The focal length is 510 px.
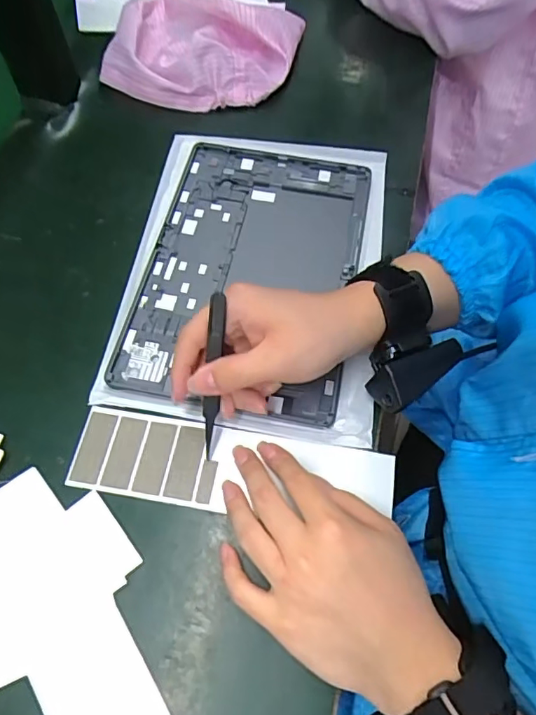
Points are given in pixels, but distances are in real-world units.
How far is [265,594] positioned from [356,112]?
51.8 centimetres

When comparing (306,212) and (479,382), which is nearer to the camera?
(479,382)

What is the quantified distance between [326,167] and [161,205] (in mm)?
157

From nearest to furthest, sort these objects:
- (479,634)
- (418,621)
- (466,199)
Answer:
(418,621) < (479,634) < (466,199)

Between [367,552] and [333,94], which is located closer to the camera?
[367,552]

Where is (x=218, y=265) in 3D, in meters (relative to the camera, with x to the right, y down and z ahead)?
(-0.041, -0.076, 0.427)

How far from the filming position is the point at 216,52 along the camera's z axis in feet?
1.67

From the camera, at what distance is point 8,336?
0.40m

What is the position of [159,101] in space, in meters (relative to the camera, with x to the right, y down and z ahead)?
(-0.109, -0.258, 0.516)

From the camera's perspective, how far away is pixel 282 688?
11.58 inches

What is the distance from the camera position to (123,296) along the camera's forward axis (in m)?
0.41

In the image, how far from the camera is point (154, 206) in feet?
1.52

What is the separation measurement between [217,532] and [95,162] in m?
0.36

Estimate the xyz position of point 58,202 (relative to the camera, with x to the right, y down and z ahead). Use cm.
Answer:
(-18.5, -13.8, 45.7)

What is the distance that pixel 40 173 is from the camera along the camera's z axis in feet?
1.53

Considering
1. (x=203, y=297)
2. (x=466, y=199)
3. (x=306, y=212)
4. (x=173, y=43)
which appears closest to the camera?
(x=466, y=199)

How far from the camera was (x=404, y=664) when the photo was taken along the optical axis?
265 millimetres

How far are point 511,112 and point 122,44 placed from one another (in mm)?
459

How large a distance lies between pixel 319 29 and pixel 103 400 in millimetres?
566

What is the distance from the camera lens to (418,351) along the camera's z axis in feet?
1.17

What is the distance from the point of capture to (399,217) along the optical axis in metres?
0.45

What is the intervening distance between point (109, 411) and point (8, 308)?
0.13 m

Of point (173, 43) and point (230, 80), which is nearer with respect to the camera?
point (230, 80)
